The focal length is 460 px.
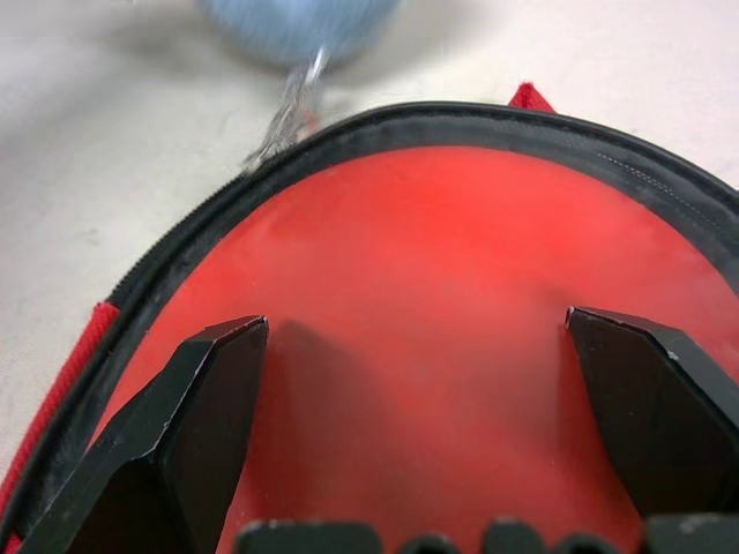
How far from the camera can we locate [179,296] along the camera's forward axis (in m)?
0.11

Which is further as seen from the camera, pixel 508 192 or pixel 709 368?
pixel 508 192

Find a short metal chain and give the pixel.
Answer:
(282,114)

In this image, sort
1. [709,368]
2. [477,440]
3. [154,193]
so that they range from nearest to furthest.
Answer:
[709,368] → [477,440] → [154,193]

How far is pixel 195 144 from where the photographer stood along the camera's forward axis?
0.540ft

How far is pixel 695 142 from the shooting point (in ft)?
0.50

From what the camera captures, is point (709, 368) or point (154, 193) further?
point (154, 193)

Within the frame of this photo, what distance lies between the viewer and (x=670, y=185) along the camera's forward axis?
4.81 inches

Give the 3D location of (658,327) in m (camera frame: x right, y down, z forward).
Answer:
(0.049, 0.008, 0.075)

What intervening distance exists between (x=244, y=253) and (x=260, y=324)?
0.03 metres

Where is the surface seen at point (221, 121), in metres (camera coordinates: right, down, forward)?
(-0.053, -0.058, 0.168)

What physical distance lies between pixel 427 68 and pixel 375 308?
11.2 centimetres

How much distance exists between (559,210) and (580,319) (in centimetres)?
3.7

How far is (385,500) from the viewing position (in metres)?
0.09

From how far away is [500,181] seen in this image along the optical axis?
0.13m

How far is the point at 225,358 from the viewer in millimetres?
78

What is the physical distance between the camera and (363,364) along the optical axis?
0.335 feet

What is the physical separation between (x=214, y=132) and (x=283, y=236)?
7.0 cm
